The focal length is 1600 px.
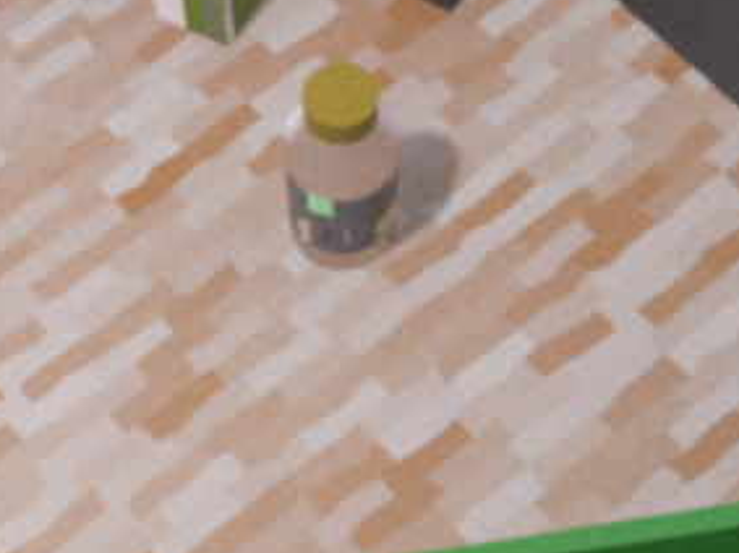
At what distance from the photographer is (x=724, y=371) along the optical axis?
2.241ft

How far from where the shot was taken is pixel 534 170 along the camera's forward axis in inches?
28.67

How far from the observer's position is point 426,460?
66.4 cm

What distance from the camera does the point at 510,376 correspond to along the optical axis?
2.236ft

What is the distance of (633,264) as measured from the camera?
0.706m

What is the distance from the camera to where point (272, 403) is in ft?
2.216

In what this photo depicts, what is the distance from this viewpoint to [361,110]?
622mm

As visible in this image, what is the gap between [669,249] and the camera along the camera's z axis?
0.710 m
